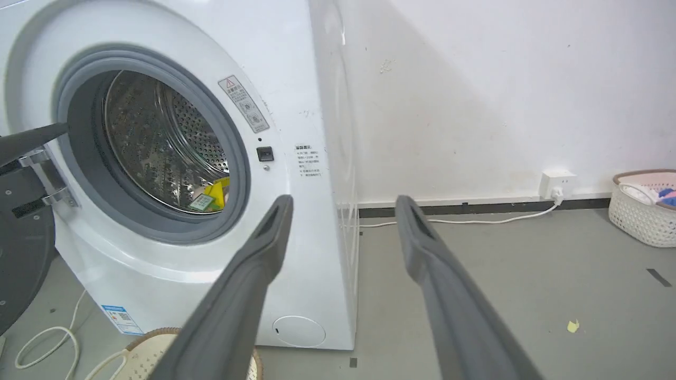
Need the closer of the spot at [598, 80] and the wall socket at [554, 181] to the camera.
The spot at [598, 80]
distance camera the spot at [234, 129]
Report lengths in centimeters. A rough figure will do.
38 centimeters
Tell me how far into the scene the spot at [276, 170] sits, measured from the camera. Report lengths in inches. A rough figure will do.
15 inches
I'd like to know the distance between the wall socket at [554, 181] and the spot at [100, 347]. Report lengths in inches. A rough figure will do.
57 inches
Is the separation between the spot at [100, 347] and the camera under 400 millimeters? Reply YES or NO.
NO
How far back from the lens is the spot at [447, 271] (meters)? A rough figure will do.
0.08 meters
